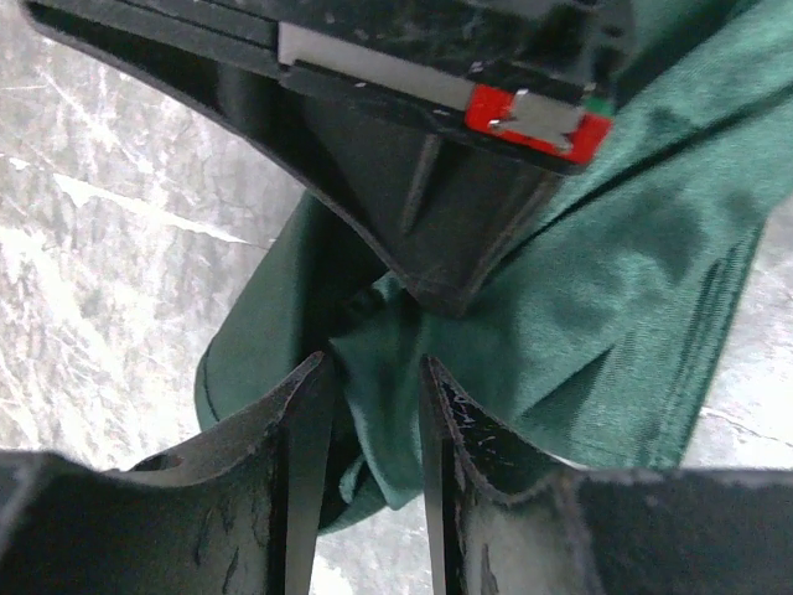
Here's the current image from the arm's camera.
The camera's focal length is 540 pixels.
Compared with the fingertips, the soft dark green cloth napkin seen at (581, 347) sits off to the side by 6 cm to the right.
